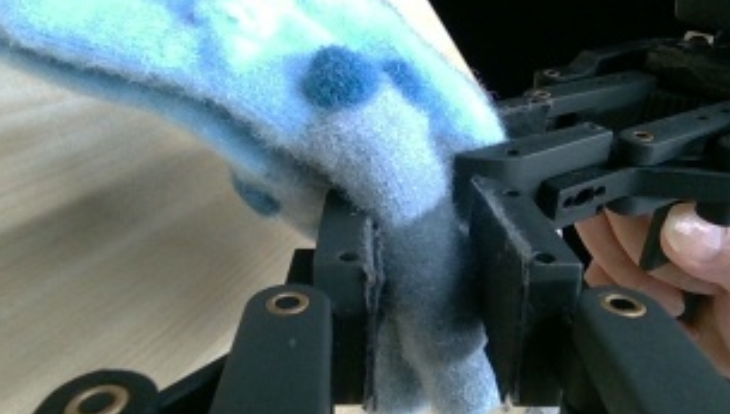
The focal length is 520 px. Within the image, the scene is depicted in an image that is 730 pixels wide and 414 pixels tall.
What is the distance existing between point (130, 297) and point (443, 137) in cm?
9.6

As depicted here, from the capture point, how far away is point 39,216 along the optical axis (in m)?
0.13

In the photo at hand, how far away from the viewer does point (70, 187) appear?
0.14 m

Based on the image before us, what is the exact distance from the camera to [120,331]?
136 millimetres

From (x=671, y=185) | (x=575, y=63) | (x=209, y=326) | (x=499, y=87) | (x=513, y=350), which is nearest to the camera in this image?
(x=513, y=350)

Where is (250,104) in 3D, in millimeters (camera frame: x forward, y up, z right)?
(83, 16, -18)

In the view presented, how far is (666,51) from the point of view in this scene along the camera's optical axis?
170mm

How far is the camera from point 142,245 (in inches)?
5.89

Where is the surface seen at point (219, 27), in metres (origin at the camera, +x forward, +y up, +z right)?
(0.081, 0.028, -0.023)

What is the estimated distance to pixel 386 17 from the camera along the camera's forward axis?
0.325 feet

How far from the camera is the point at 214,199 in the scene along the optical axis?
6.91 inches

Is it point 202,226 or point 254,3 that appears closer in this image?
point 254,3

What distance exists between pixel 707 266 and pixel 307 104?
127 mm

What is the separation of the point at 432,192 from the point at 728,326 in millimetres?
145

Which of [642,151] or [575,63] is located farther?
[575,63]

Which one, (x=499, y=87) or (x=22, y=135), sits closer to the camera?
(x=22, y=135)

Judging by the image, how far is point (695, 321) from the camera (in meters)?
0.19

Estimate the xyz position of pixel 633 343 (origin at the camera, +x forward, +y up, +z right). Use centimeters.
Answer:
(5.3, -1.4, 2.8)

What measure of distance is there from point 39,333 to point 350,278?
92 millimetres

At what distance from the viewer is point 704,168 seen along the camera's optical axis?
121 millimetres

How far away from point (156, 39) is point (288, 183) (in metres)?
0.03

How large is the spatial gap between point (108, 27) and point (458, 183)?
0.07m

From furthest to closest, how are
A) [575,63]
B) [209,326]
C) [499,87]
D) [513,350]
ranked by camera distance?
[499,87] → [575,63] → [209,326] → [513,350]
